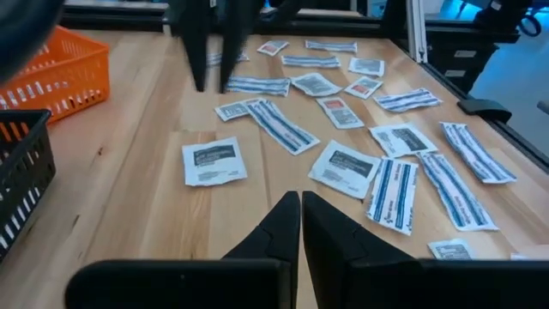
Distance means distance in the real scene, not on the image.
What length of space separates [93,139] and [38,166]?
74 mm

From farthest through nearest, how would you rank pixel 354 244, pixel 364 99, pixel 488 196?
1. pixel 364 99
2. pixel 488 196
3. pixel 354 244

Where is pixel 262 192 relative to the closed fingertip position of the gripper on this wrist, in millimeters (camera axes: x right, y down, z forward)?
(-21, 10, 118)

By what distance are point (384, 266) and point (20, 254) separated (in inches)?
8.96

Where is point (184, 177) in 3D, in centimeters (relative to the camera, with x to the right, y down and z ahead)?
(-7.7, 1.7, 23.4)

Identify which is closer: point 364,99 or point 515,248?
point 515,248

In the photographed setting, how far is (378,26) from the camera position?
1.768ft

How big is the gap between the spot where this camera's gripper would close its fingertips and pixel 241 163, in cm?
14.8

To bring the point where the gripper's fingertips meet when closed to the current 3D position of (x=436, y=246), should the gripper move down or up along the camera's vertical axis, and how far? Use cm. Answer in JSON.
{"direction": "down", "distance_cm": 4.6}

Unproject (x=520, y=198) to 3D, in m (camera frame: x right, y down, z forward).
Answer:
(0.214, 0.037, 0.241)

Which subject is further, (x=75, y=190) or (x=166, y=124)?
(x=166, y=124)

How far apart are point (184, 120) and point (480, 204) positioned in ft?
0.95

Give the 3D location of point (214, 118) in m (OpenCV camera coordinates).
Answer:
(-0.068, -0.041, 0.301)

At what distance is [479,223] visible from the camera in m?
0.22

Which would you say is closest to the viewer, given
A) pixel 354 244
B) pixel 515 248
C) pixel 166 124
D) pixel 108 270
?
pixel 108 270

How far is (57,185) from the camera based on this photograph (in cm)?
21.8

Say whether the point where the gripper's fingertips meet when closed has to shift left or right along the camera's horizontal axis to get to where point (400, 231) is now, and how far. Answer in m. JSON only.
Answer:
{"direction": "right", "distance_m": 0.081}

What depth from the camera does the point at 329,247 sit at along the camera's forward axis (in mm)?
70

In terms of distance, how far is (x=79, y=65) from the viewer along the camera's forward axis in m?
0.27

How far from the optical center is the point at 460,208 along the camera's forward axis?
0.745 ft

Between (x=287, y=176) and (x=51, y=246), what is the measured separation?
6.90 inches

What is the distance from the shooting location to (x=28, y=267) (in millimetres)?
170

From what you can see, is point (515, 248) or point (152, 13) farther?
point (152, 13)

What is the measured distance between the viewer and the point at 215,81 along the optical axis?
0.36 m

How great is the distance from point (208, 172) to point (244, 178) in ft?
0.10

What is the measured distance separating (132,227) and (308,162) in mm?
153

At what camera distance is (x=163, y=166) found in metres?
0.24
